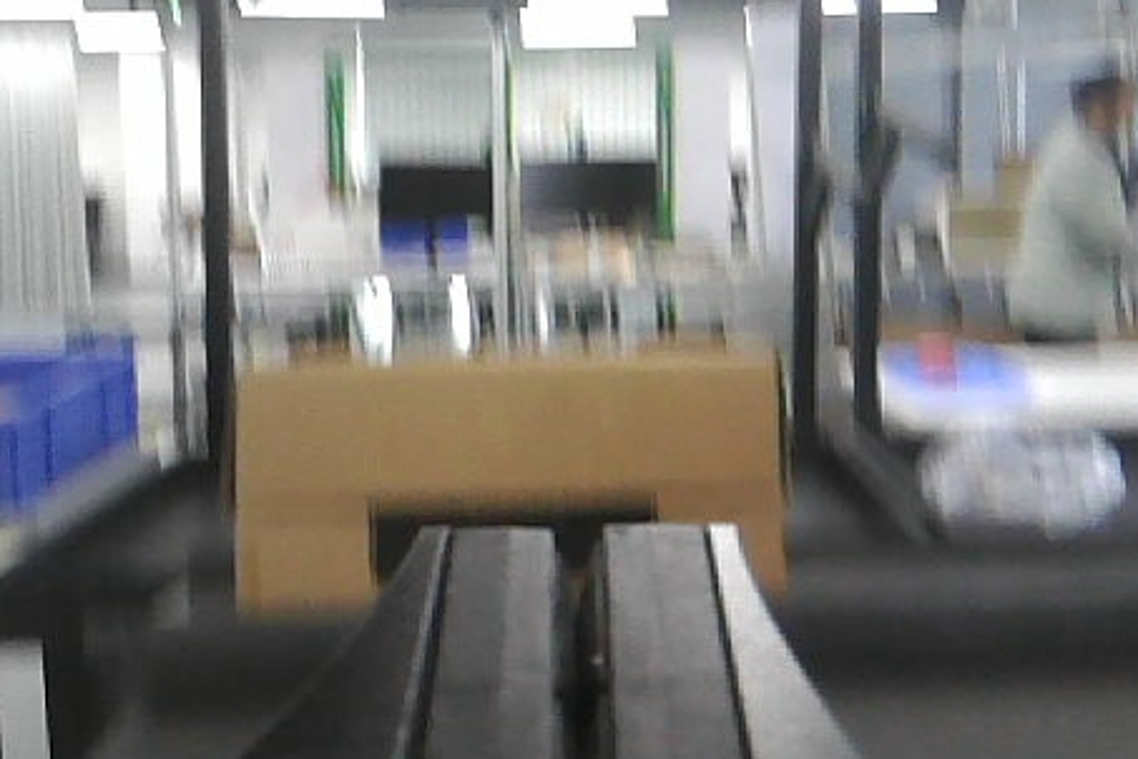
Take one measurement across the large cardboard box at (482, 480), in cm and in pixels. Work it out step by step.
True span ≈ 44.6 cm
Endpoints: (238, 490), (782, 468)
Span in pixels = √((782 - 238)² + (490 - 468)²) = 544 px
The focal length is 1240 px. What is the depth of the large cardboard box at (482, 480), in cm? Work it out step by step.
Distance from the camera = focal length · true span / span in pixels = 1240 · 44.6 / 544 = 101.7 cm
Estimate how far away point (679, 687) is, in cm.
8.1
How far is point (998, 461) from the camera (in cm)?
175.3
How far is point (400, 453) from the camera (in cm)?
101.8
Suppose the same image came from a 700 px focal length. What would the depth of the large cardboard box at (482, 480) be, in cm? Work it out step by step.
Distance from the camera = focal length · true span / span in pixels = 700 · 44.6 / 544 = 57.4 cm
